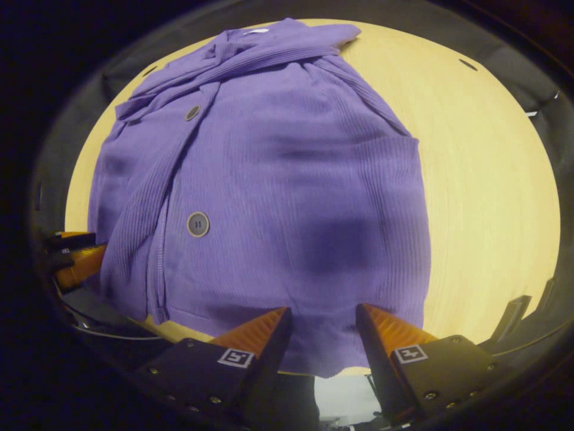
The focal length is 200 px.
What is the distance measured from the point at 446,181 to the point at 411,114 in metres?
0.086

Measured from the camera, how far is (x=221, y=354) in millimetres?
67

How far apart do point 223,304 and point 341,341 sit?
4.06 inches

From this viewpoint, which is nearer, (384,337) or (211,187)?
(384,337)

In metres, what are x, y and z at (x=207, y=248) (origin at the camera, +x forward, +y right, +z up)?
(0.143, -0.065, -0.029)

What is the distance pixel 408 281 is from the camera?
0.370 ft

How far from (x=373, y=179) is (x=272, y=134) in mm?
90

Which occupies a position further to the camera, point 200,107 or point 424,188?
point 200,107

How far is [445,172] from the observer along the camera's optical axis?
0.127 metres

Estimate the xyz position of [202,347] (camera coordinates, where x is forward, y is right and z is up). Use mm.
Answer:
(70, -49, -76)

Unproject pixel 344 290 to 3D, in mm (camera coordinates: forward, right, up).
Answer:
(123, 40, -62)

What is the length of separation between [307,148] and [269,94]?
82mm

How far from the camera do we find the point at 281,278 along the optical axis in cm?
13.2

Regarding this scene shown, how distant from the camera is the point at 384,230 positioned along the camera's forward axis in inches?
4.78

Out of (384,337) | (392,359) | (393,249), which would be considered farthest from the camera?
(393,249)

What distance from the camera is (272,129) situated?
145 mm

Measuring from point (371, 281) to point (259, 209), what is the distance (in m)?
0.100

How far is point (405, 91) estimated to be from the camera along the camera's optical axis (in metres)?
0.143

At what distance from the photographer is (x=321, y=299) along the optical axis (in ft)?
0.414

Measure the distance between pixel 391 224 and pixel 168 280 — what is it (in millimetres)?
202

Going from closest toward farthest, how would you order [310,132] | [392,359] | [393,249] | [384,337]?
[392,359] < [384,337] < [393,249] < [310,132]

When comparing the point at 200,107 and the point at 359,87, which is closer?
the point at 359,87

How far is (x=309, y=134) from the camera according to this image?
13.9 cm
